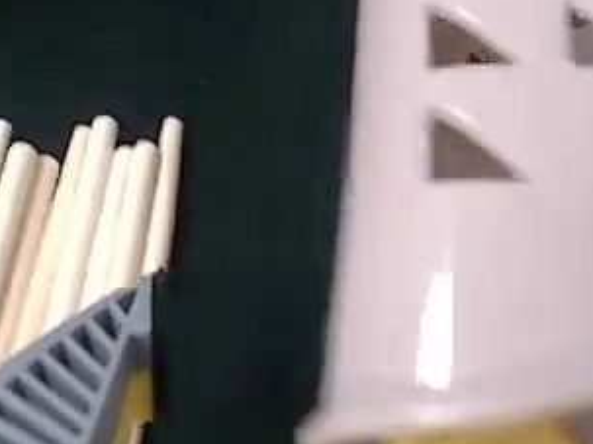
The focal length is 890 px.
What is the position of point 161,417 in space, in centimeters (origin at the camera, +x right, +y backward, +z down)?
(-2.4, -15.9, 3.5)

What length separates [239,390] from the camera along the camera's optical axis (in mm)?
161

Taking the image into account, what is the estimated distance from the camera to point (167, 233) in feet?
0.562

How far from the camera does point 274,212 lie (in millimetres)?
177

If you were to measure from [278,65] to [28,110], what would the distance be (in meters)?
0.057

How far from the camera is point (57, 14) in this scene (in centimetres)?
20.7

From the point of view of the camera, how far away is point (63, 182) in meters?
0.176

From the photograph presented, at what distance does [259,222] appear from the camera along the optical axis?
0.176m

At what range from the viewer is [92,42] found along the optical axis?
20.3 cm

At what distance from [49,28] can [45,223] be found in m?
0.057

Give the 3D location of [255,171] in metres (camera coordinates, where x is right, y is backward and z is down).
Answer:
(-0.008, -0.182, -0.010)

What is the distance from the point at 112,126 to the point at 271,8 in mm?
51

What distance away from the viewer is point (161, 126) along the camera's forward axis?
18.9 centimetres

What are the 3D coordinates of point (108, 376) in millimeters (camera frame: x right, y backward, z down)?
(-23, -107, 19)

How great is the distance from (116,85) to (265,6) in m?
0.040

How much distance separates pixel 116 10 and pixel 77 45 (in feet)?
0.044

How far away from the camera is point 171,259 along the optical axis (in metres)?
0.172
